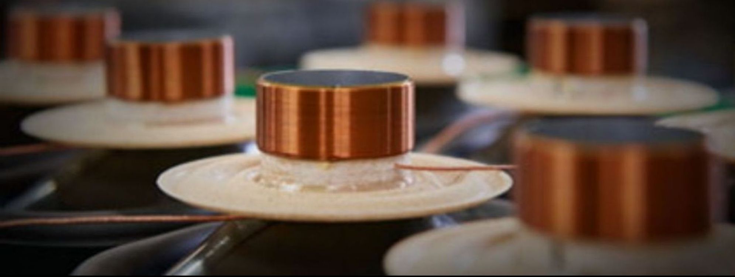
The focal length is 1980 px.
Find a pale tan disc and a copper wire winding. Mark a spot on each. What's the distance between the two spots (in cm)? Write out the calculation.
Pale tan disc: pixel (328, 206), depth: about 46.0 cm
Copper wire winding: pixel (170, 68), depth: about 58.5 cm
Offset in the image plane: about 6.1 cm
Depth offset = 58.5 - 46.0 = 12.5 cm
Distance = sqrt(offset in the image plane^2 + depth offset^2) = sqrt(6.1^2 + 12.5^2) = 13.9 cm
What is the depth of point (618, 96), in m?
0.659
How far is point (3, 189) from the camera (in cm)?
61.1
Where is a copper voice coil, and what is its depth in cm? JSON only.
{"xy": [612, 180], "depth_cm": 41.0}
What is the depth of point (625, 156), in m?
0.408
